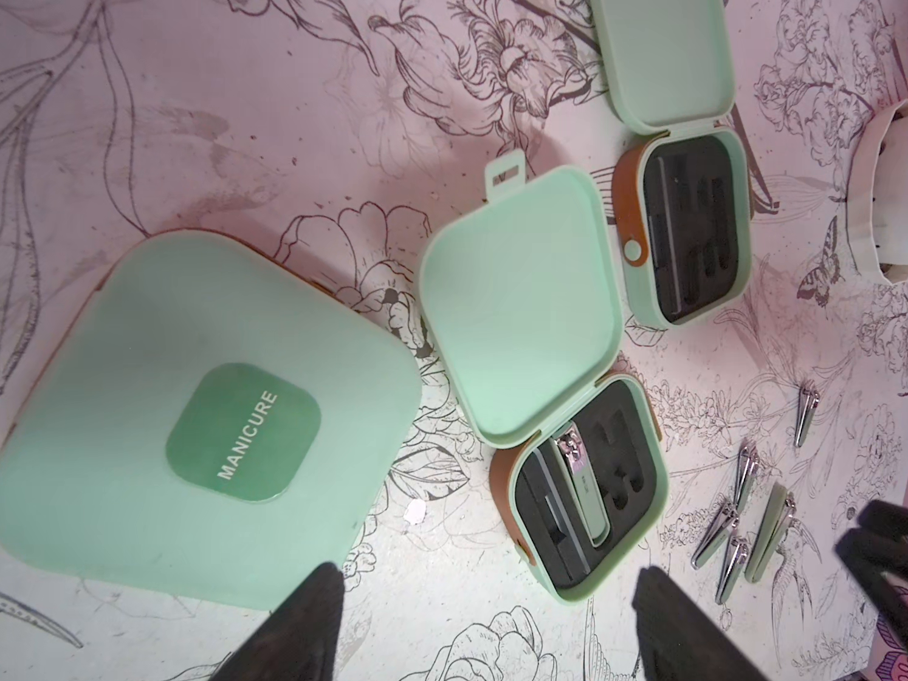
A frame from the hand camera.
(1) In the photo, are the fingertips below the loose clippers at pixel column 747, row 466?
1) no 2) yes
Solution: 2) yes
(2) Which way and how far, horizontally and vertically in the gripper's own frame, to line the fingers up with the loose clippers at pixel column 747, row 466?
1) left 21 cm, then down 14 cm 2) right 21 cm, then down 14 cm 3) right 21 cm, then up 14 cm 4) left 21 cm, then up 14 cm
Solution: 2) right 21 cm, then down 14 cm
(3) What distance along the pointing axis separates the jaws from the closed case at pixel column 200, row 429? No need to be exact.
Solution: 5 cm.
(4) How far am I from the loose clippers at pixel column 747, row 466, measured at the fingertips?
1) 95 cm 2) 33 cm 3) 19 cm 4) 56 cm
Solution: 2) 33 cm
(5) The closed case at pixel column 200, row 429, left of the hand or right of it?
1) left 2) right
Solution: 1) left
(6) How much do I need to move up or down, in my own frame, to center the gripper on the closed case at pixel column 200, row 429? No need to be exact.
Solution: Up 1 cm.
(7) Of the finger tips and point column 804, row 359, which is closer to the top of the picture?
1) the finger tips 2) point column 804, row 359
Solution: 2) point column 804, row 359
